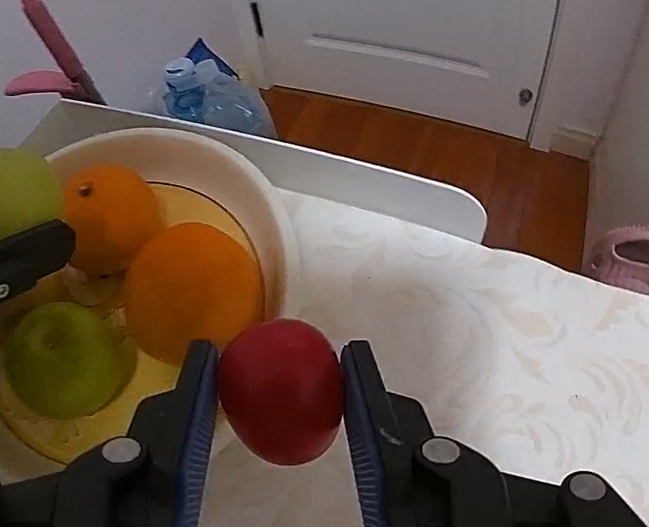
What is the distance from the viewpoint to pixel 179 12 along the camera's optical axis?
0.994m

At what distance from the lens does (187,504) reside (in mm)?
69

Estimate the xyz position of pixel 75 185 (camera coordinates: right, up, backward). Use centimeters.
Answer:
(-12.1, 3.7, -21.8)

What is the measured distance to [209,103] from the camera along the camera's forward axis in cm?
81.7

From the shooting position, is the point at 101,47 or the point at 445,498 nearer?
the point at 445,498

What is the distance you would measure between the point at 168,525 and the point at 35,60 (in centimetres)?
87.1

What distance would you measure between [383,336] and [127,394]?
0.388ft

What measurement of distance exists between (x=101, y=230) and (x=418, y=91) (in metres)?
1.171

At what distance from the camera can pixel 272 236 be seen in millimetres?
220

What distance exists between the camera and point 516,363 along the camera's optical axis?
8.17 inches

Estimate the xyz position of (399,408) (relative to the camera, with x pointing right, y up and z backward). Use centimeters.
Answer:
(1.5, -2.8, -9.4)

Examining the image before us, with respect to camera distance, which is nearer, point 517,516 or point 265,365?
point 517,516

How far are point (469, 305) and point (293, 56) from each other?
1.229 metres

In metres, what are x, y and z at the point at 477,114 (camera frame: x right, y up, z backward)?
(0.410, 0.386, -1.227)

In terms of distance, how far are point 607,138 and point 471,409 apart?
3.629 ft

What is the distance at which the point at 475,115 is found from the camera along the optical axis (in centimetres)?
123.4

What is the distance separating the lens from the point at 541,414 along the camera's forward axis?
19.5 centimetres

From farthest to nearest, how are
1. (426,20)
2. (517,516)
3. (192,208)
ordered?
(426,20), (192,208), (517,516)

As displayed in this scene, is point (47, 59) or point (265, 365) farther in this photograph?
point (47, 59)

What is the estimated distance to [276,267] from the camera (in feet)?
0.700

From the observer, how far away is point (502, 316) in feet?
0.717

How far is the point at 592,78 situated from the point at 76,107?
1105mm

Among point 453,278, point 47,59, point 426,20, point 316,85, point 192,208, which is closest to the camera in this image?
point 453,278
